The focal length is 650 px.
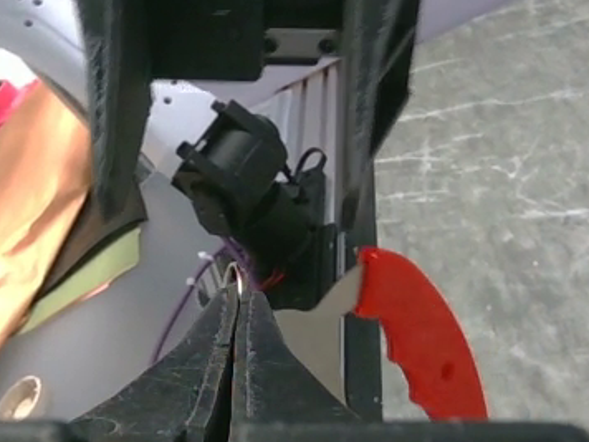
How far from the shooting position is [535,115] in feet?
1.81

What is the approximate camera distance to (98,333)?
676mm

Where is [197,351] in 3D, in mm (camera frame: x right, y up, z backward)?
(-15, -21, -102)

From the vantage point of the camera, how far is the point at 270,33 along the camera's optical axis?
219mm

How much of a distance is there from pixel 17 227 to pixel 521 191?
648 millimetres

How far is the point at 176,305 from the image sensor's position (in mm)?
635

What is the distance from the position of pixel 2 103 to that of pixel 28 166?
0.52 m

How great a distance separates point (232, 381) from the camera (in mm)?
93

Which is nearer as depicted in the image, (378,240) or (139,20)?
(139,20)

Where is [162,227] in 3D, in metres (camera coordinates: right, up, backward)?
(-0.154, -0.008, -0.756)

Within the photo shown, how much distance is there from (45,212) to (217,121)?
1.478 ft

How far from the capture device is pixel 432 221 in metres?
0.53

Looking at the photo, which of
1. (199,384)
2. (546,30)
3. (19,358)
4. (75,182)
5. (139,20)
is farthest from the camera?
(75,182)

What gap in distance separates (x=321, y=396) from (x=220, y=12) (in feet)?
0.51

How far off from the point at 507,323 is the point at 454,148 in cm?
19.8

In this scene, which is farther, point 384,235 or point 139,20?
point 384,235

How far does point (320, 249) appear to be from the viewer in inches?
22.67

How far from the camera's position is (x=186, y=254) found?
2.261 feet

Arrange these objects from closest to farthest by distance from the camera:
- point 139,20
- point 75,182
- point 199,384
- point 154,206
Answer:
point 199,384 → point 139,20 → point 154,206 → point 75,182

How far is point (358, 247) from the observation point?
22.20 inches

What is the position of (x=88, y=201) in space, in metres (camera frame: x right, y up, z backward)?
(-0.291, 0.028, -0.904)

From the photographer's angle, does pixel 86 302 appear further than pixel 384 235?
Yes

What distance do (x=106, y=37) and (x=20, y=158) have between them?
857 mm
